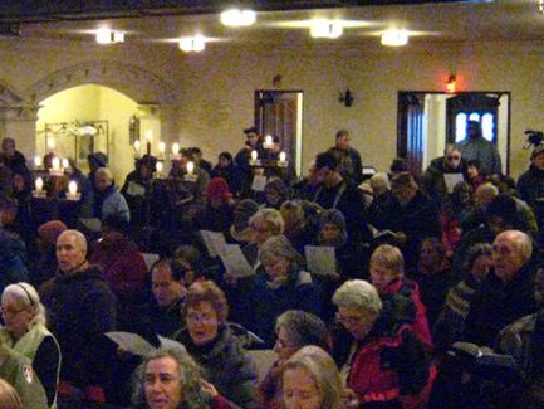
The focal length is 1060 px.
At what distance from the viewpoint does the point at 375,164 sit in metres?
18.1

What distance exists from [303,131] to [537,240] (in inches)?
406

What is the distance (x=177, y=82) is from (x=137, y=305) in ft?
42.9

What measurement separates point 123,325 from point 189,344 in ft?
6.42

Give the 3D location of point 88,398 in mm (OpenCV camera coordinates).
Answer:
(-995, 1050, 5740)

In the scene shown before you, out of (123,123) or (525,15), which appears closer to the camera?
(525,15)

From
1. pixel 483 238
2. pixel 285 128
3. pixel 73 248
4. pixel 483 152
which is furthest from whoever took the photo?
pixel 285 128

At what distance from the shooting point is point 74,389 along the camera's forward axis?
585 centimetres

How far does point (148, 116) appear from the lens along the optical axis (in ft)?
63.8

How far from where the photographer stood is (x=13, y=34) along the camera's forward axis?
595 inches

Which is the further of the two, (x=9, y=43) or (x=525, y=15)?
(x=9, y=43)

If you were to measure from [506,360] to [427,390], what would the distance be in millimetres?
462

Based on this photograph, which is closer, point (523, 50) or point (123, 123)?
point (523, 50)

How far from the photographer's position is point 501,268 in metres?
5.97

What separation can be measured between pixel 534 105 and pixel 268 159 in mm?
4353

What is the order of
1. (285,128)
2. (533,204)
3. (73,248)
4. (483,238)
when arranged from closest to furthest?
(73,248) → (483,238) → (533,204) → (285,128)

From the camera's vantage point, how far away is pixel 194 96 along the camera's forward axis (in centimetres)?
1965

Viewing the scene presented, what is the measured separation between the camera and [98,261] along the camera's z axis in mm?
7342

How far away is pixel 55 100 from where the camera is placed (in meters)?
19.9

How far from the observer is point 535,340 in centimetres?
481

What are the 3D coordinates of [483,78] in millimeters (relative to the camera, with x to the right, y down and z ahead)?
(3238, -1958, 16839)

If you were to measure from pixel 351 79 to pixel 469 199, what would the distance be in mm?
7579

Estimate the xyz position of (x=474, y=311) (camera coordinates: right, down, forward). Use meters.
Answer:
(1.10, 0.58, 6.06)
